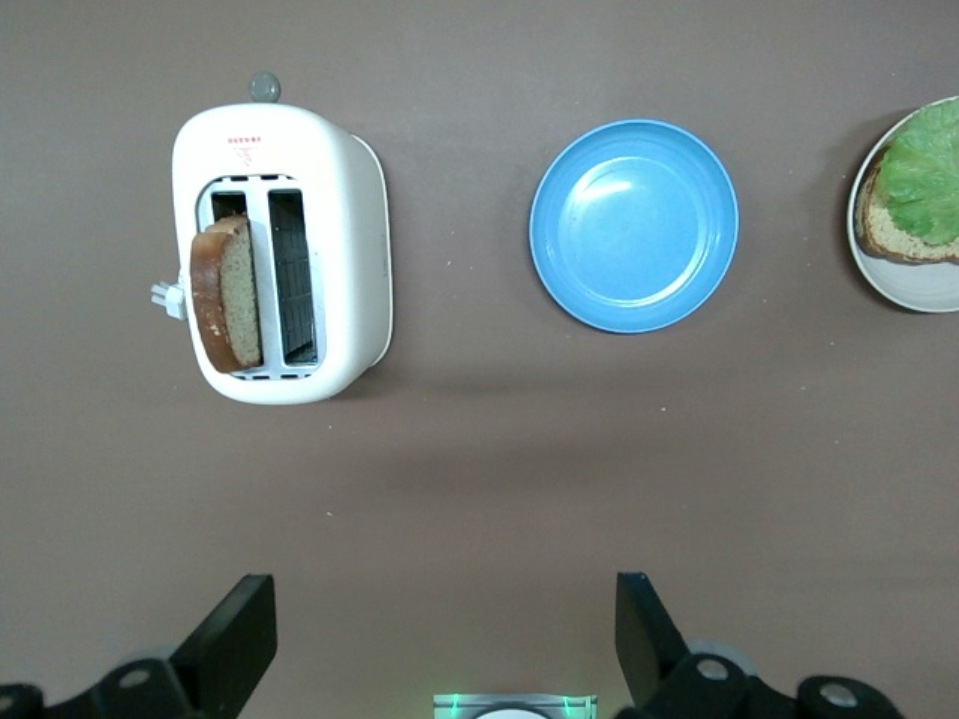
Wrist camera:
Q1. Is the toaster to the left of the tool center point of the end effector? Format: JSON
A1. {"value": true}

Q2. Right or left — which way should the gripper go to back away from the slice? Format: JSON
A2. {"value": "right"}

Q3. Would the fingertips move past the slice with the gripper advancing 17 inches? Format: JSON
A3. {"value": true}

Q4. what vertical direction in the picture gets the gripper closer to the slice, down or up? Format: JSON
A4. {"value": "up"}

